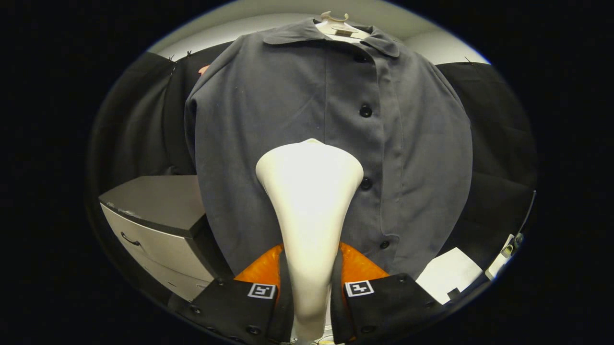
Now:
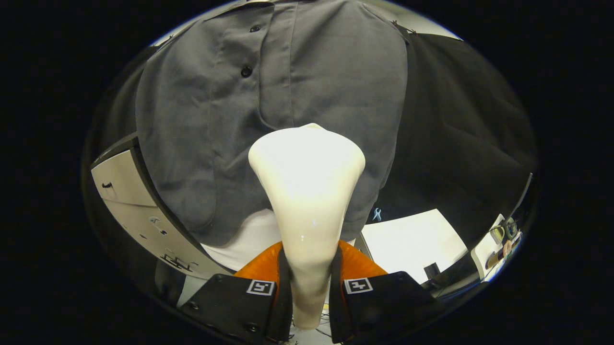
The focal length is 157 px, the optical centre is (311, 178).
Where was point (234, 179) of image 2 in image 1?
hidden
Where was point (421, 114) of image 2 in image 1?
hidden
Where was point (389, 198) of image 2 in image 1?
hidden
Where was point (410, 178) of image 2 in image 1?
hidden
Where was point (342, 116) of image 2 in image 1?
[431, 212]
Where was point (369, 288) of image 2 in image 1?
on the gripper
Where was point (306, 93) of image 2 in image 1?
[415, 197]
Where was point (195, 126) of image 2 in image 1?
hidden
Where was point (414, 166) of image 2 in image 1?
hidden
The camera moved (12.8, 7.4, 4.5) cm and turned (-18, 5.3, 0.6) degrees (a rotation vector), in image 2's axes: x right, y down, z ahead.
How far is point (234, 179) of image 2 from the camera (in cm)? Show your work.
Same point in image 1: hidden, so can't triangulate
Depth by eye: about 17.2 cm
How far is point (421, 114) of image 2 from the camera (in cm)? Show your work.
Same point in image 1: hidden, so can't triangulate
Depth by eye: about 75.5 cm
